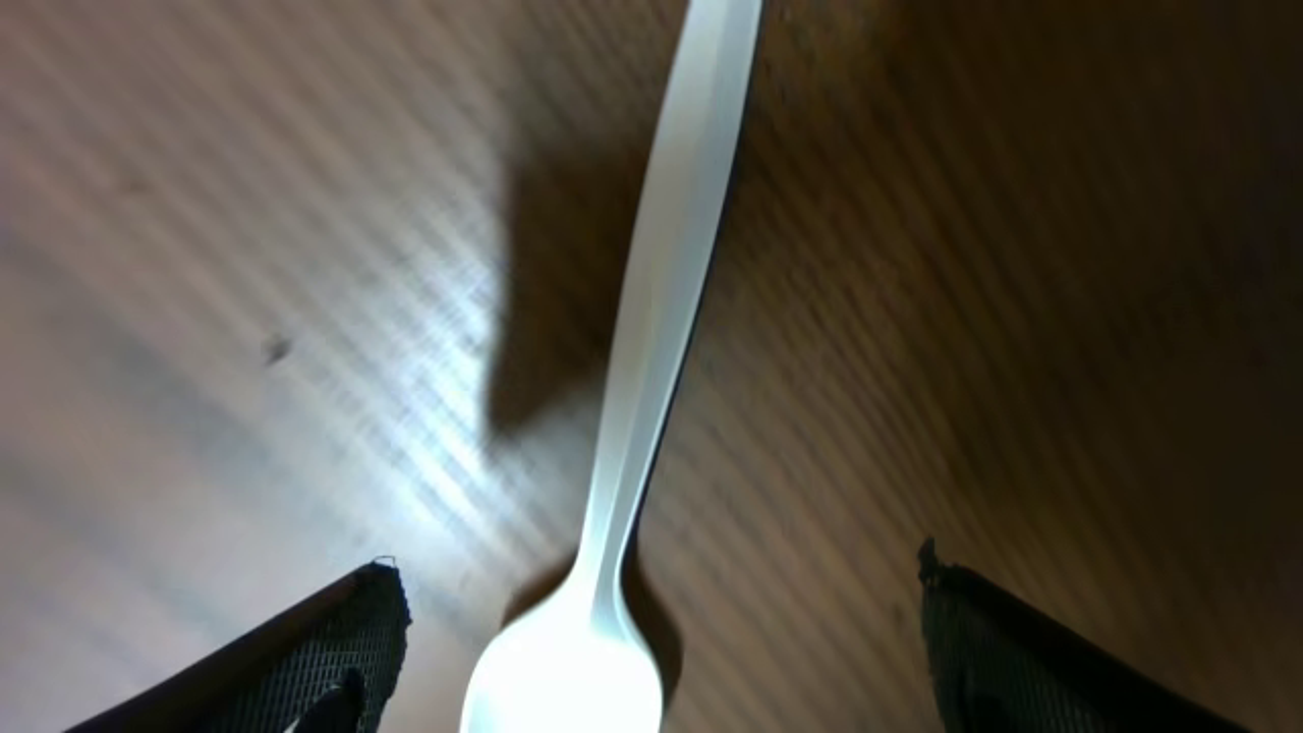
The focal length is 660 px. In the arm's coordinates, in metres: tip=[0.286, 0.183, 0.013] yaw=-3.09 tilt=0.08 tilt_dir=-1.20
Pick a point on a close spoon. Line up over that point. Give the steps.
Close spoon: pixel (567, 674)
Going straight down, the gripper lands at: (656, 500)
Gap right in the picture: about -0.017 m
Gap up in the picture: about -0.039 m
Picture right, in the arm's axes = (cos(yaw), sin(yaw)) = (cos(-3.09), sin(-3.09)) = (-0.999, -0.052)
Picture up, in the arm's axes = (-sin(yaw), cos(yaw)) = (0.052, -0.999)
Move = gap right * picture right + gap up * picture up = -0.017 * (-0.999, -0.052) + (-0.039) * (0.052, -0.999) = (0.015, 0.040) m
Target = tip + move = (0.286, 0.183) + (0.015, 0.040) = (0.301, 0.223) m
Length of the move = sqrt(0.015^2 + 0.040^2) = 0.043 m
Lined up before the move (within 0.02 m)? 0.043 >= 0.02, so no
